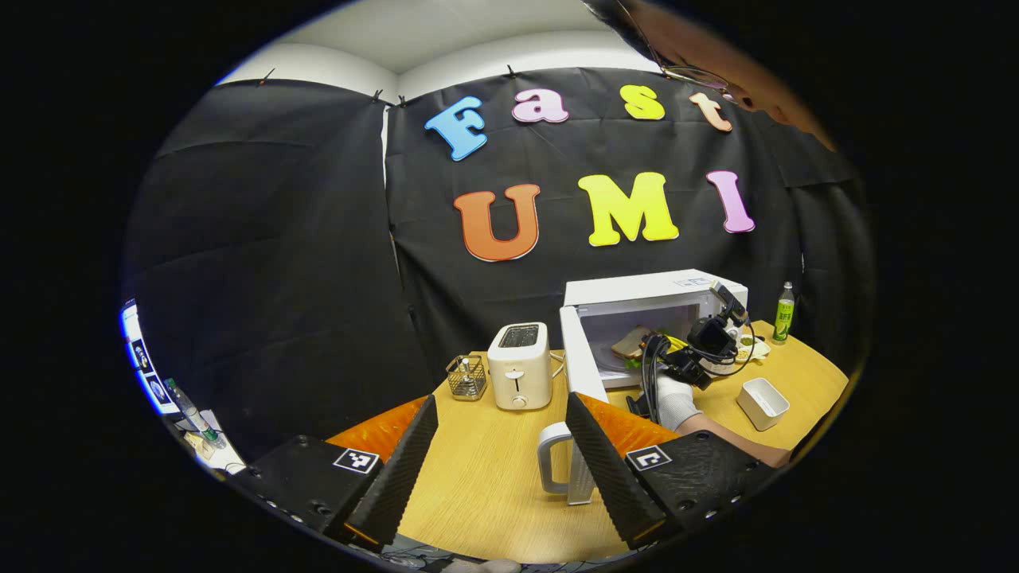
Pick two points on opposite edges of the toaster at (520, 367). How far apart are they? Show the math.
Actual size ≈ 13.0 cm
Opposite edges: (489, 371), (551, 364)
Size in the image = √((551 − 489)² + (371 − 364)²) = 62 px
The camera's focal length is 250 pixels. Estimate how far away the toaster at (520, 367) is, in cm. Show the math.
Depth = focal length × actual size / size in the image = 250 × 13.0 / 62 = 52.4 cm
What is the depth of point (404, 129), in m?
0.840
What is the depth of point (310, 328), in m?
0.593
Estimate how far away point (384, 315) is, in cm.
83.2
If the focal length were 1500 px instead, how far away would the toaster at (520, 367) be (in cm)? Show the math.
Depth = focal length × actual size / size in the image = 1500 × 13.0 / 62 = 314.5 cm
